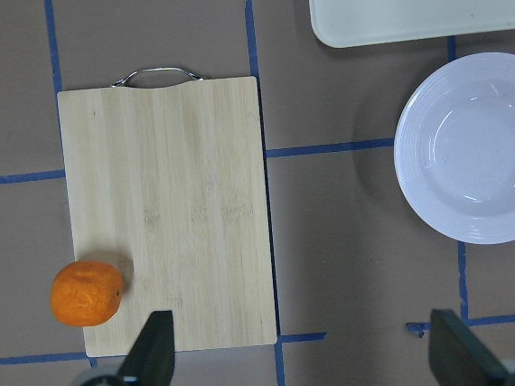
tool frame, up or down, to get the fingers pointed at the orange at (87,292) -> down
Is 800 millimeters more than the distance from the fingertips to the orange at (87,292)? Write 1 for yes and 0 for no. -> 1
